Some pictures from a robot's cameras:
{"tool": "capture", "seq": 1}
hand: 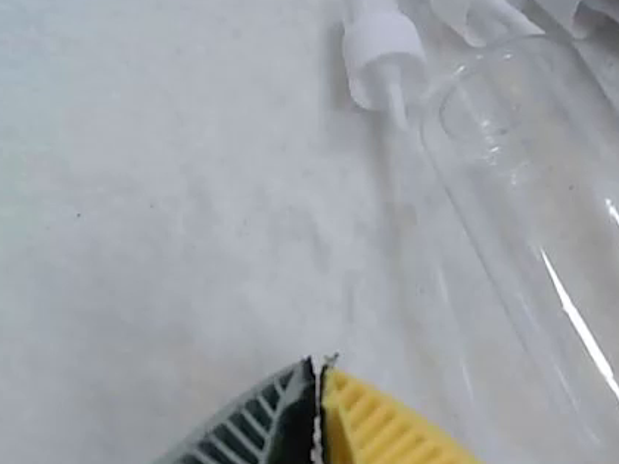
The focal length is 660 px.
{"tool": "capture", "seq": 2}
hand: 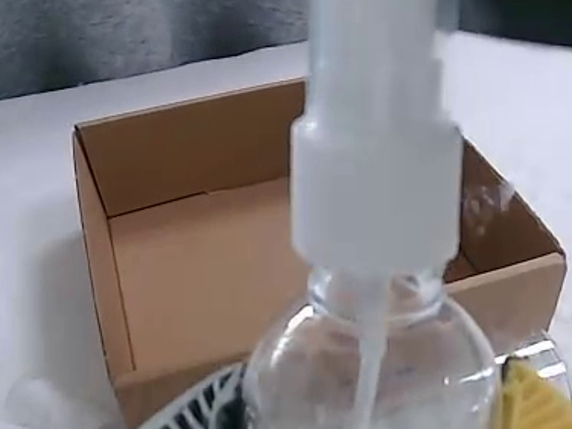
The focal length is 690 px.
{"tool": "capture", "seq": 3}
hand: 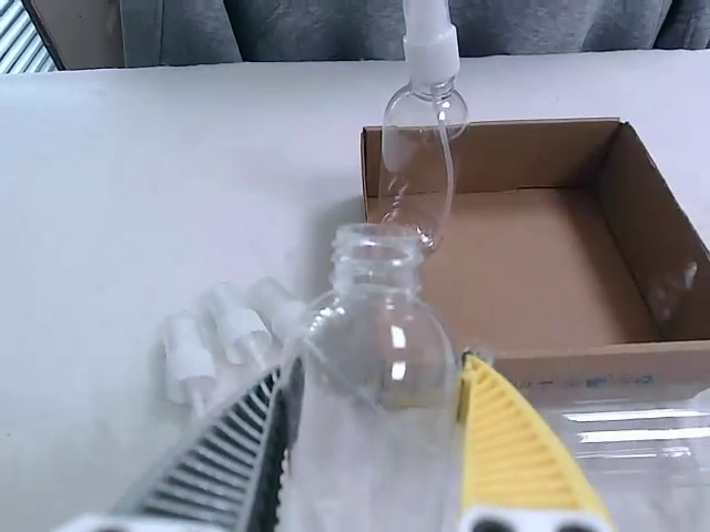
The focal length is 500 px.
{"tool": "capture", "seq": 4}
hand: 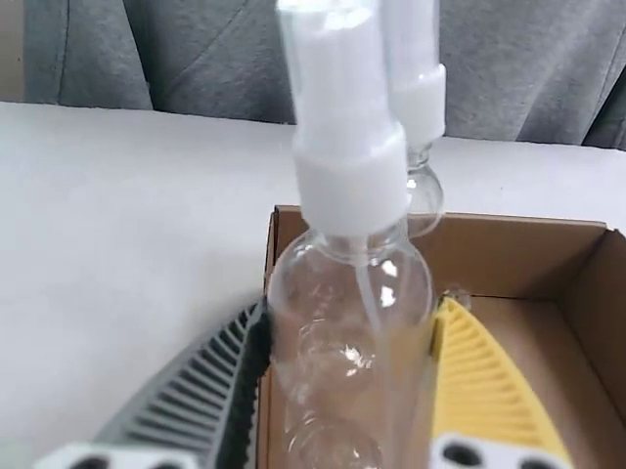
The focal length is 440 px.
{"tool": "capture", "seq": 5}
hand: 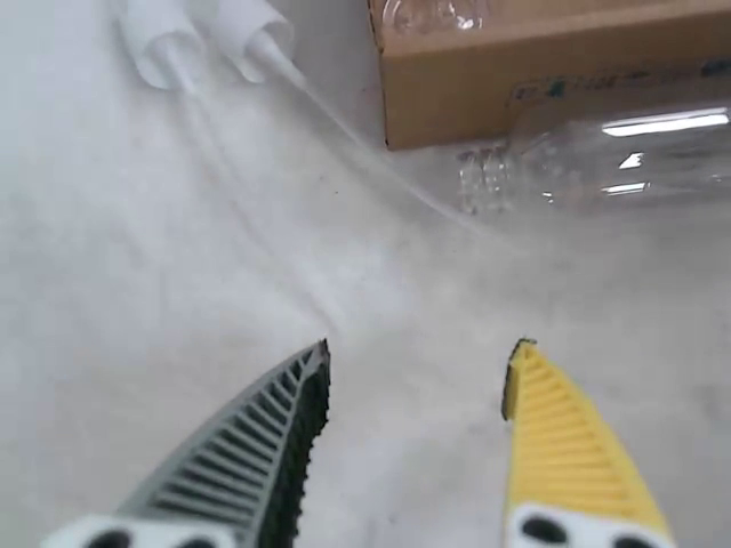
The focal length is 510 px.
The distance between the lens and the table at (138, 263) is 18.6 cm.
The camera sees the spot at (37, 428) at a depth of 17.4 cm.
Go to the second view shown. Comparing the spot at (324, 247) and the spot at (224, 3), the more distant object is the spot at (224, 3).
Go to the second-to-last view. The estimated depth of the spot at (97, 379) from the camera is 22.8 cm.
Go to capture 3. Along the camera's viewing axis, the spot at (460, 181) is 40.2 cm out.
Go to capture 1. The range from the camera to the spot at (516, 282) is 16.3 cm.
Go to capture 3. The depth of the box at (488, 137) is 37.2 cm.
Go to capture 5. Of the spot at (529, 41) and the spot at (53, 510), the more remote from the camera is the spot at (53, 510).
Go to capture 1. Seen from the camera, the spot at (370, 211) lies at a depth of 18.8 cm.
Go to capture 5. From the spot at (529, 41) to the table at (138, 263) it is 14.6 cm.
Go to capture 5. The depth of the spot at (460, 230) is 17.8 cm.
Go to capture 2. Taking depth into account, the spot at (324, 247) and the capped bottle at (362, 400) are 2.9 cm apart.
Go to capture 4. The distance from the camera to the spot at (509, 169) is 42.3 cm.
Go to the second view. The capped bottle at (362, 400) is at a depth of 10.8 cm.
